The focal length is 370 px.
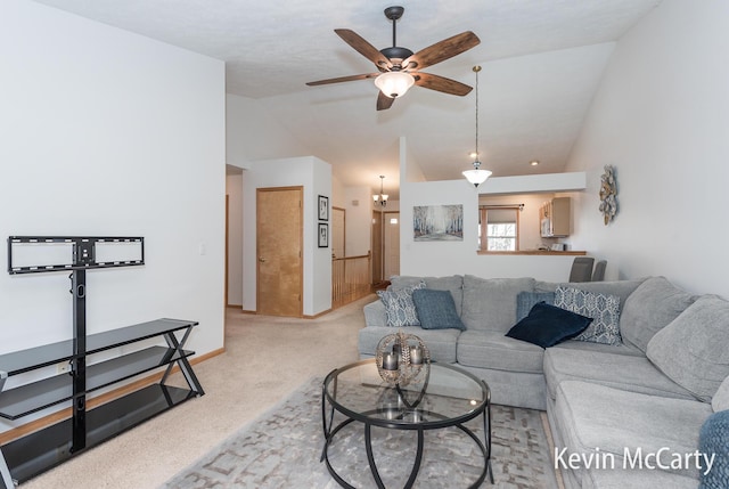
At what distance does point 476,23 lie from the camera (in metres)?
3.35

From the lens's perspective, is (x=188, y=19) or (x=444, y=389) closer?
(x=444, y=389)

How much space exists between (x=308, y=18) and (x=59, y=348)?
10.3ft

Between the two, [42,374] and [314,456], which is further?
[42,374]

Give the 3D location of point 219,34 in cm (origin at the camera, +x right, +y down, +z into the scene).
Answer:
(-134, -194, 342)

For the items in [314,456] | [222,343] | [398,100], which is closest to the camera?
[314,456]

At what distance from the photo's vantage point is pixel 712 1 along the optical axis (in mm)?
2283

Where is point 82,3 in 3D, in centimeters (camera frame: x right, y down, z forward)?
(-206, -176, 271)

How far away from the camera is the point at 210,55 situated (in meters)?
3.84

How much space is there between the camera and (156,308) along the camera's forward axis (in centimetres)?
335

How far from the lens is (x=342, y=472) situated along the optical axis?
197 cm

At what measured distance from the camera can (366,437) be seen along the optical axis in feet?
5.64

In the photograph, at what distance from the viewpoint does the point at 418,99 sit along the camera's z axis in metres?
5.46

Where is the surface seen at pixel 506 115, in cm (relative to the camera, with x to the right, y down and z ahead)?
(212, -192, 553)

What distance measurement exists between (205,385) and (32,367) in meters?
1.35

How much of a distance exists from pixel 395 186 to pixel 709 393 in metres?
7.53

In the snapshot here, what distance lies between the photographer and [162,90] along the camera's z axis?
3.39 meters

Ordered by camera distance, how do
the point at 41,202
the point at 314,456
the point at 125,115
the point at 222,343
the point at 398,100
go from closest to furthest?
the point at 314,456
the point at 41,202
the point at 125,115
the point at 222,343
the point at 398,100

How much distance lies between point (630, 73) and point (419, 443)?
398 cm

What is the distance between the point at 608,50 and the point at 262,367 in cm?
509

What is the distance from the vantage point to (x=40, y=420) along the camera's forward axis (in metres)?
2.52

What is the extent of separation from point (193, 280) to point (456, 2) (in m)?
3.48
